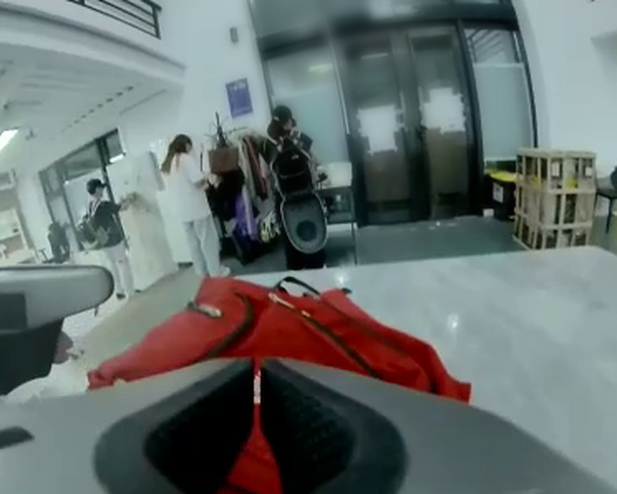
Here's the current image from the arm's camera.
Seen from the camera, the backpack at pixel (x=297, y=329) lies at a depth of 0.33 metres.
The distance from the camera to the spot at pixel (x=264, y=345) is 0.31 metres.
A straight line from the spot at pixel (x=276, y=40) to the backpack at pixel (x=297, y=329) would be 3.56 metres long.
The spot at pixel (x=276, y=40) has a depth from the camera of 2.60 metres.
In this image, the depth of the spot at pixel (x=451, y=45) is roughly 2.47 metres.
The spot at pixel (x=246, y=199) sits 2.63 metres from the camera.
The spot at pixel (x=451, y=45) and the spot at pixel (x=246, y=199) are 3.21 metres apart.
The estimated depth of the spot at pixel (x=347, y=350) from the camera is 0.33 metres.
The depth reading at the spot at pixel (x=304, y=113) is 3.01 metres.
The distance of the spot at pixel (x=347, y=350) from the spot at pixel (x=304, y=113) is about 3.26 metres.
